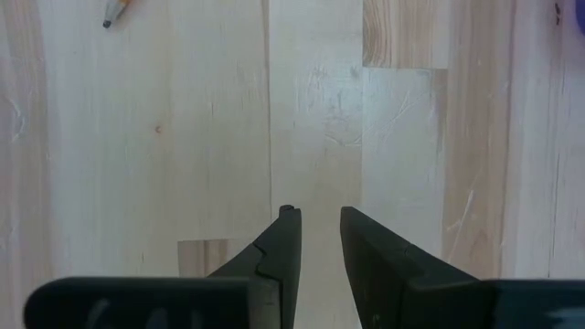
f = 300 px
* **estimated depth of the point at (166, 70) (inches):** 5.1
* **the point at (161, 256) camera distance (inches):** 5.3
* **the point at (365, 277) z distance from camera (inches):** 3.2
* **the point at (558, 278) range from camera (inches):** 6.6
